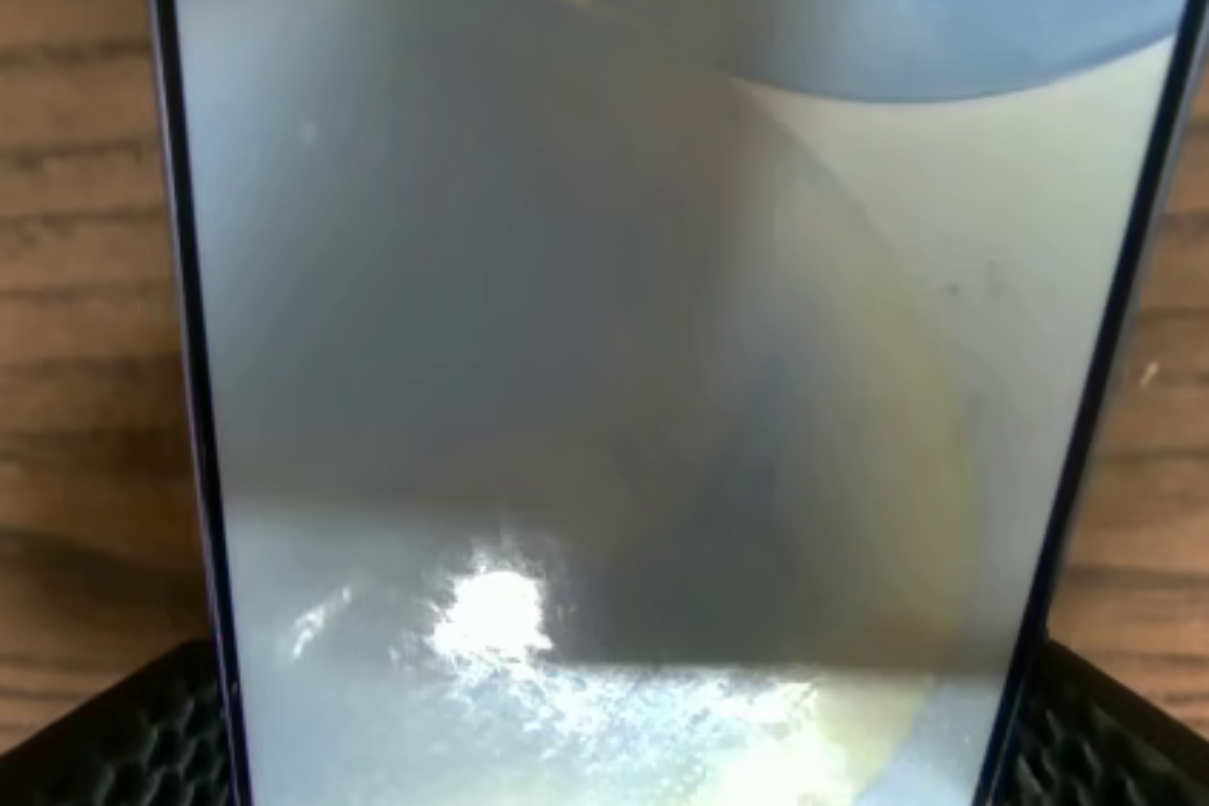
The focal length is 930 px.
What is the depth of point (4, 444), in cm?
8.8
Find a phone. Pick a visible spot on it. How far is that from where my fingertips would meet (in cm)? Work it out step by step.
Where the fingertips would meet: at (584, 693), depth: about 9.5 cm
Phone: at (670, 132), depth: about 6.9 cm
Forward = object depth - fingertip depth = 6.9 - 9.5 = -2.6 cm
Right of the fingertips: about 0.7 cm
Down from the fingertips: about -5.1 cm
Straight-line distance = sqrt(forward^2 + right^2 + down^2) = sqrt((-2.6)^2 + 0.7^2 + (-5.1)^2) = 5.8 cm
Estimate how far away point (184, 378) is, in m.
0.085
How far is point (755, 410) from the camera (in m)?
0.077
